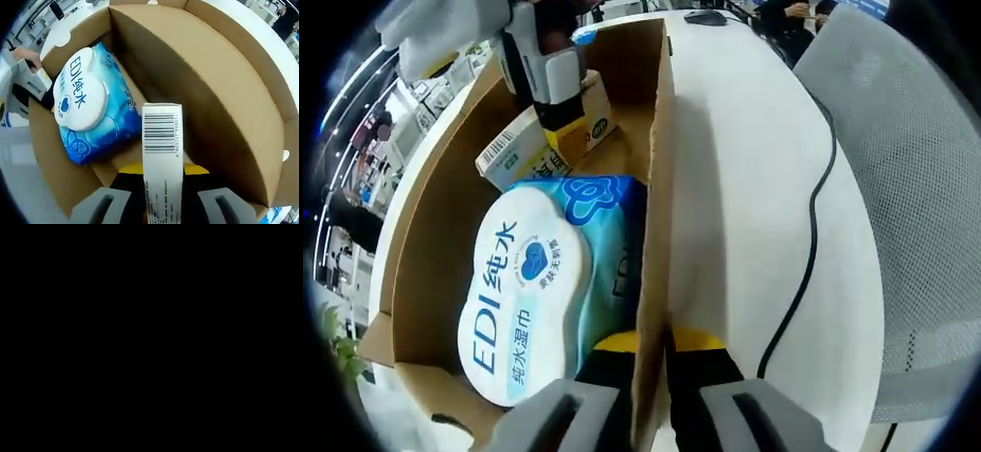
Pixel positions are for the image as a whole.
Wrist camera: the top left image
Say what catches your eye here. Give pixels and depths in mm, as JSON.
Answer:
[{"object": "open shoe box", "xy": [231, 90], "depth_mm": 51}, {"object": "narrow barcoded carton", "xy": [162, 158], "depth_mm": 70}]

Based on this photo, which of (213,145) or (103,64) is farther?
(103,64)

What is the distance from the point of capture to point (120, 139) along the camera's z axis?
3.85 inches

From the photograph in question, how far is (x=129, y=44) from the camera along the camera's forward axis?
117 millimetres

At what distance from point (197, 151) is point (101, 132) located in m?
0.109

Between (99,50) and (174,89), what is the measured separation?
4.21 inches

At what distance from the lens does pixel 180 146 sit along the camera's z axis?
0.070 metres

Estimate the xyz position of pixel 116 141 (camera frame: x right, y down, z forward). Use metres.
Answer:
(-0.031, 0.027, 0.098)

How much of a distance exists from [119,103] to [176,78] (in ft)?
0.170

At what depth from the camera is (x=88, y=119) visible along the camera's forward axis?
8.3 centimetres

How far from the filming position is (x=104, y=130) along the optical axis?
9.0 centimetres

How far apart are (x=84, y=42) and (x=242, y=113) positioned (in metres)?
0.190

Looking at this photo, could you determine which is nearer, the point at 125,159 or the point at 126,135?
the point at 126,135

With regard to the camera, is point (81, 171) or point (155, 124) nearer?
point (155, 124)

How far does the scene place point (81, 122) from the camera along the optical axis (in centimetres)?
8.4

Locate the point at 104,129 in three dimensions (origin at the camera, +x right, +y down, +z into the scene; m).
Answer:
(-0.038, 0.015, 0.090)

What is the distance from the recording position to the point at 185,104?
85 mm

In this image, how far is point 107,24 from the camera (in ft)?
0.372
